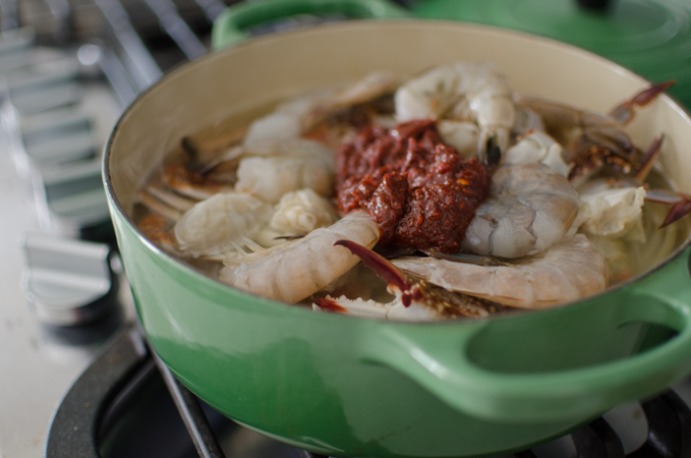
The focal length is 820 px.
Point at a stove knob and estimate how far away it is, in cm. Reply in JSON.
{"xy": [68, 280], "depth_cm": 40.8}
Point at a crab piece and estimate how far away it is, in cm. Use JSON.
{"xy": [406, 295], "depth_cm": 28.1}
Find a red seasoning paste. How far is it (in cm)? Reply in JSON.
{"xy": [411, 185], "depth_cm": 35.8}
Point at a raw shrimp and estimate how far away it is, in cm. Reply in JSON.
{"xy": [523, 275], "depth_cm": 29.5}
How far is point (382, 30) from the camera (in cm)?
47.6
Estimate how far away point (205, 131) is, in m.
0.45
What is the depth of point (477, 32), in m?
0.46
